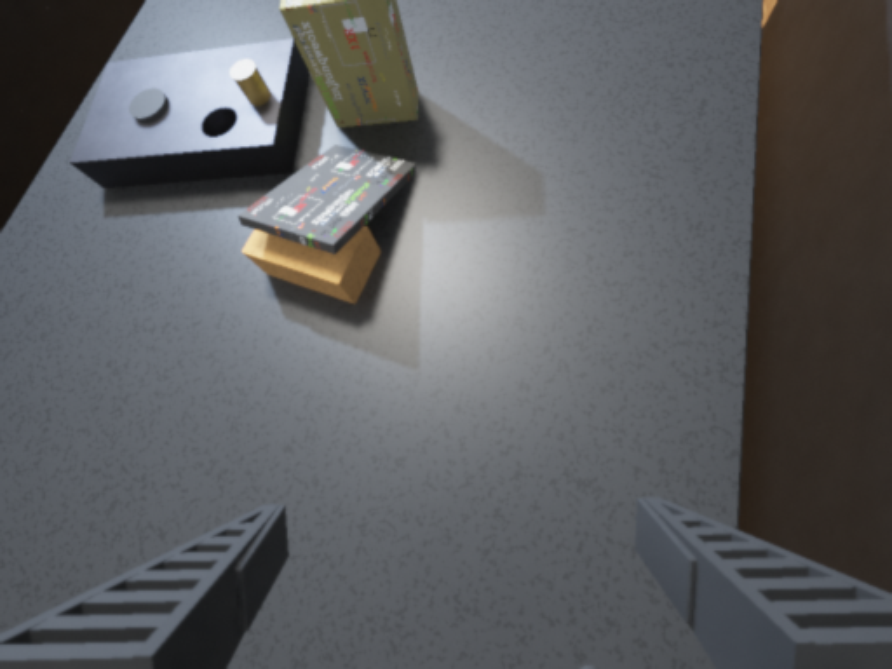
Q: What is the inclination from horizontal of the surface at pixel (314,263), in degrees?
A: 1 deg
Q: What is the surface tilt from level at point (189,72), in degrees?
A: 0 deg
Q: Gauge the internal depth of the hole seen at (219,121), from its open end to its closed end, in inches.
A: 0.8 inches
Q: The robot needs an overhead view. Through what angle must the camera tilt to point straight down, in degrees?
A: 22 deg
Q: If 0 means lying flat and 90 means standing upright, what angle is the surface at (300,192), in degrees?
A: 24 deg
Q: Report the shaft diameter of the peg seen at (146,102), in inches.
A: 1.4 inches
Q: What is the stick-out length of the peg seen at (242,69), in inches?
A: 1.1 inches
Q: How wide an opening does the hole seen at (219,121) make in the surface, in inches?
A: 1.4 inches
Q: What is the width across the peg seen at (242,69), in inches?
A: 0.9 inches
